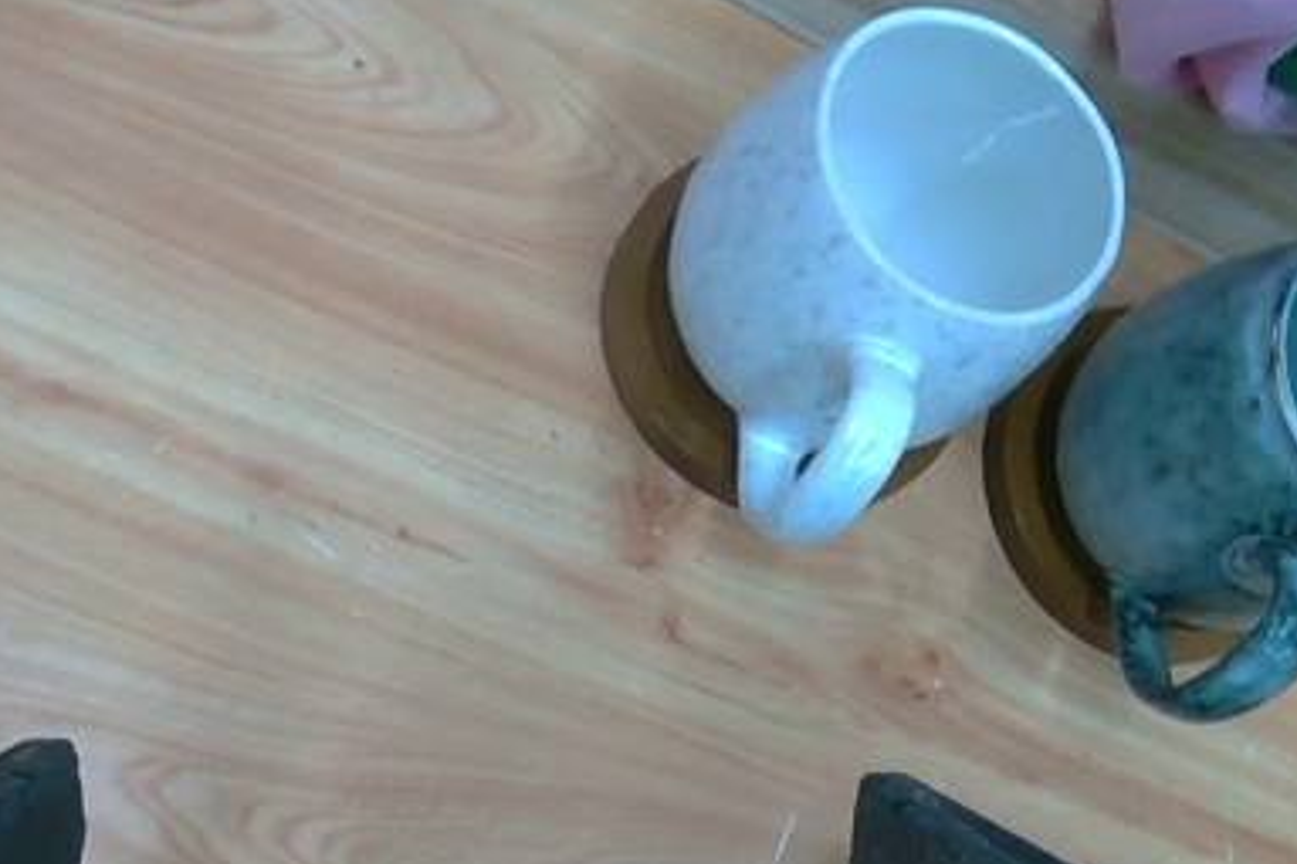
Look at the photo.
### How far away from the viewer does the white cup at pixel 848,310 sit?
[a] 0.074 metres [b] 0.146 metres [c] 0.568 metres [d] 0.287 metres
d

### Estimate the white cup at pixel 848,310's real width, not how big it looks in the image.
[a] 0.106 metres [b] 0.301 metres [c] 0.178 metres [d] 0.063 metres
a

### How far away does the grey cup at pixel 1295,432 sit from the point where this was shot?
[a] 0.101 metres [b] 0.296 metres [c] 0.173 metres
b

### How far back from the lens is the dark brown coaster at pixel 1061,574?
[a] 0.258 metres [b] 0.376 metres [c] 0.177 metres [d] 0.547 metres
b

